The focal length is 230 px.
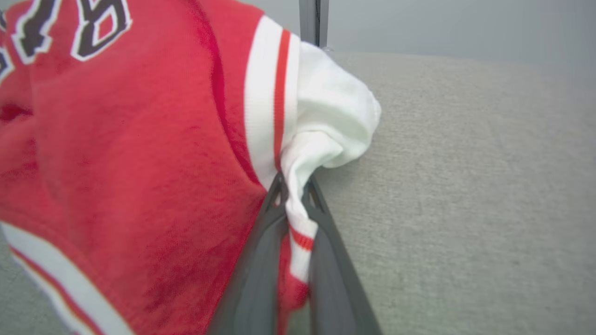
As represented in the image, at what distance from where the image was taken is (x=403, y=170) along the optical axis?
0.144 m

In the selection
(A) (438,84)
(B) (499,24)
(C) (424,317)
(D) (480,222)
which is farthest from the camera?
(B) (499,24)

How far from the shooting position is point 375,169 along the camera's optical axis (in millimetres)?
145

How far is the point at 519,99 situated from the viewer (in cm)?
19.5

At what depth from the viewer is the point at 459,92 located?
20.3cm

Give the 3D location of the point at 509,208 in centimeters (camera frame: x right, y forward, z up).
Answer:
(12.1, 12.6, -2.4)

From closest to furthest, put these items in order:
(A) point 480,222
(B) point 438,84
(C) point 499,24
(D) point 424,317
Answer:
(D) point 424,317 → (A) point 480,222 → (B) point 438,84 → (C) point 499,24

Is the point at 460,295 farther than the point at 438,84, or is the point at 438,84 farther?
the point at 438,84

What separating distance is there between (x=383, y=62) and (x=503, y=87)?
0.117 m

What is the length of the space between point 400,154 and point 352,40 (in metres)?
0.465

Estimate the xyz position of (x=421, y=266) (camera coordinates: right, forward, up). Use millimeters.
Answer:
(60, 109, -48)

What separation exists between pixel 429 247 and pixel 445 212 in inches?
0.95

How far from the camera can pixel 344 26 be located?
499mm

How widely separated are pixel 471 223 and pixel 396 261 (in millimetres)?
50

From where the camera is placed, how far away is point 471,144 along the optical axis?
0.520 feet

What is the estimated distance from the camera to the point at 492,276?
10.5 centimetres

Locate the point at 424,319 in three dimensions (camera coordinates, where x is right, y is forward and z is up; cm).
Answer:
(5.4, 9.7, -6.6)

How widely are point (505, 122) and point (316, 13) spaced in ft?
1.519

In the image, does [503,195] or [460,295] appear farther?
[503,195]

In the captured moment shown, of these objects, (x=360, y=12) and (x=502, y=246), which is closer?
(x=502, y=246)

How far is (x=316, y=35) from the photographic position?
53.6cm

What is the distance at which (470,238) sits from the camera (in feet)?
0.383

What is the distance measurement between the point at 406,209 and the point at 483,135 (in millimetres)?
97
